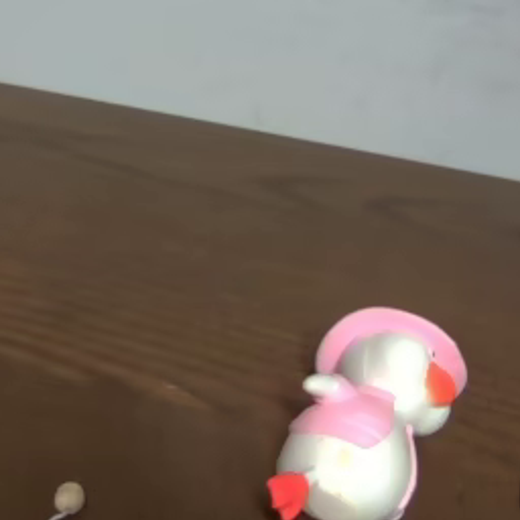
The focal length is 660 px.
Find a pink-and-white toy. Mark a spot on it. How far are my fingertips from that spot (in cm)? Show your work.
Where the fingertips would meet: at (193, 458), depth ≈ 9.5 cm
Pink-and-white toy: at (386, 384), depth ≈ 28.7 cm
Forward = object depth - fingertip depth = 28.7 - 9.5 = 19.2 cm
Right of the fingertips ≈ 8.2 cm
Down from the fingertips ≈ 3.6 cm
Distance = sqrt(forward^2 + right^2 + down^2) = sqrt(19.2^2 + 8.2^2 + 3.6^2) = 21.2 cm
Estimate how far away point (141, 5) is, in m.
0.58
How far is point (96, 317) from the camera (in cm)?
37.0
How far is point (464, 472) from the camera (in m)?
0.31
